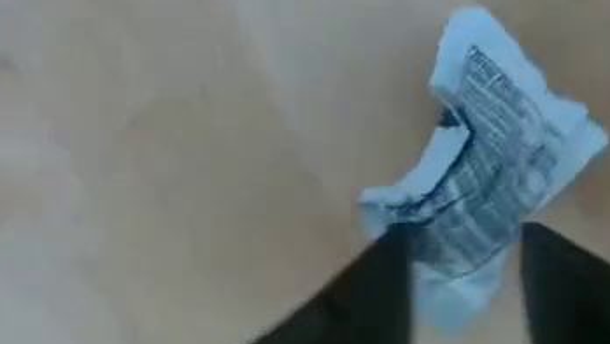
From the lens, the spot at (58,288) is about 13.8 cm away.
The spot at (197,183) sits 12.6 cm from the camera.
The estimated depth of the spot at (507,113) from the camera is 9.6 cm.
The z-distance from the camera to the spot at (572,64) is 10.4 cm.
The distance between the camera and the spot at (218,34) comes out to 12.0 cm.
